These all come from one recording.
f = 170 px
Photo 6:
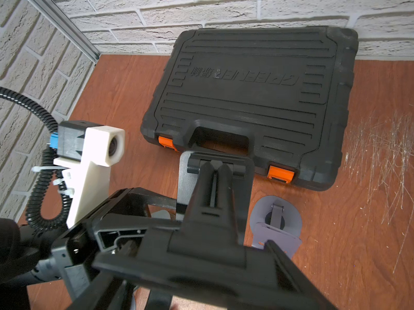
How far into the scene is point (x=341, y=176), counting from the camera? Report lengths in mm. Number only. 315
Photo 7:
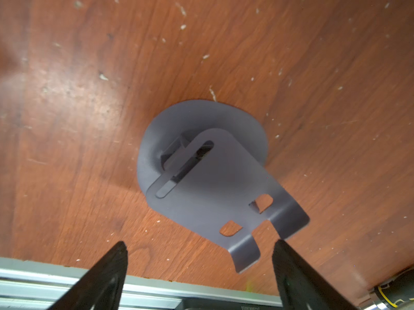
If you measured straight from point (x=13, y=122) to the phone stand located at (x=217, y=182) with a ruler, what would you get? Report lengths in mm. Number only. 105
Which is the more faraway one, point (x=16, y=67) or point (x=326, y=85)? point (x=326, y=85)
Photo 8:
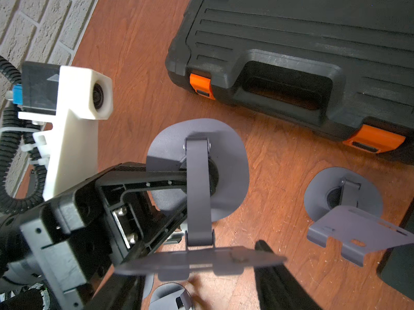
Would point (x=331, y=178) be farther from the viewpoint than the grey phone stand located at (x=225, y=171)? Yes.
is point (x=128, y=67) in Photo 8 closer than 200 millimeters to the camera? No.
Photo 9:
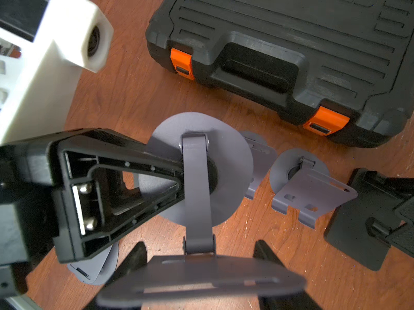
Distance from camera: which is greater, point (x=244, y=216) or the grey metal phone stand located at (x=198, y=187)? point (x=244, y=216)
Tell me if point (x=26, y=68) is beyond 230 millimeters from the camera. No.
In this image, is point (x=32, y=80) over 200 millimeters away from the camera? No.
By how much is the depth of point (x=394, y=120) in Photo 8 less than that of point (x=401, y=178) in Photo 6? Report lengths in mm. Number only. 120
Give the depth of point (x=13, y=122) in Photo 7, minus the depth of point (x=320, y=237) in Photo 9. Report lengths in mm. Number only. -179
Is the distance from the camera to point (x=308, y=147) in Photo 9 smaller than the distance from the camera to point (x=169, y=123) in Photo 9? No.
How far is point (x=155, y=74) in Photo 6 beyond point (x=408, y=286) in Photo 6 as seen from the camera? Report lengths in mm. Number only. 250
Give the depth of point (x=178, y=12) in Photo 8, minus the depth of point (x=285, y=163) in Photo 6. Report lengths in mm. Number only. 102
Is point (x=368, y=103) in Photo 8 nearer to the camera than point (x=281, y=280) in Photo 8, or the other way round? point (x=281, y=280) in Photo 8
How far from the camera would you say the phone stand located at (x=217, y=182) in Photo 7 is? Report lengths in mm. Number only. 97
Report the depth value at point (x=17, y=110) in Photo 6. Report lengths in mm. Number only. 495
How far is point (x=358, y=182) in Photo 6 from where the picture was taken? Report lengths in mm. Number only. 307
